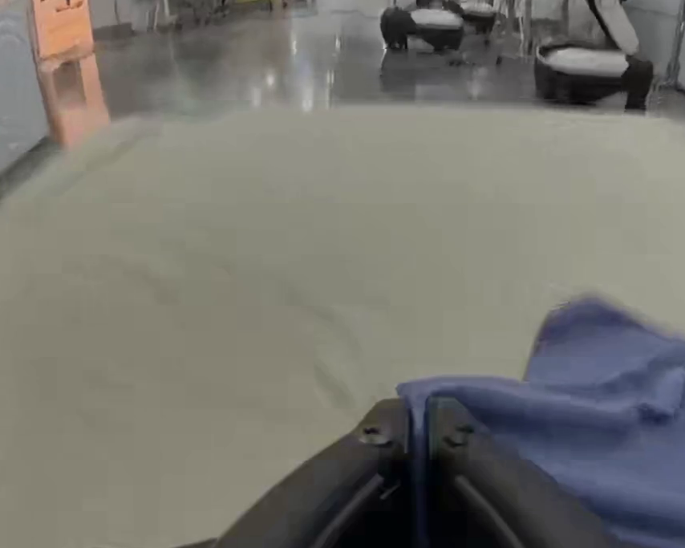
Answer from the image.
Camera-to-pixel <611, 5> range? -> 1.96 m.
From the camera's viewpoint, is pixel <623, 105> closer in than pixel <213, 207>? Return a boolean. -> False
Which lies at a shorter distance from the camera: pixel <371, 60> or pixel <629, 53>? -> Pixel <629, 53>.
